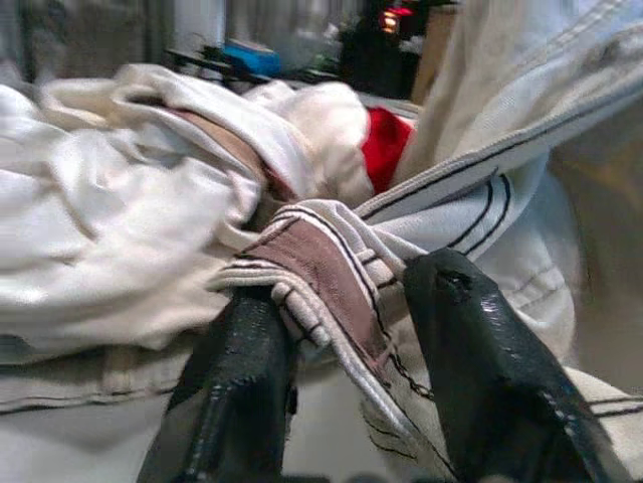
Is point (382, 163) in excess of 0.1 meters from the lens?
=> yes
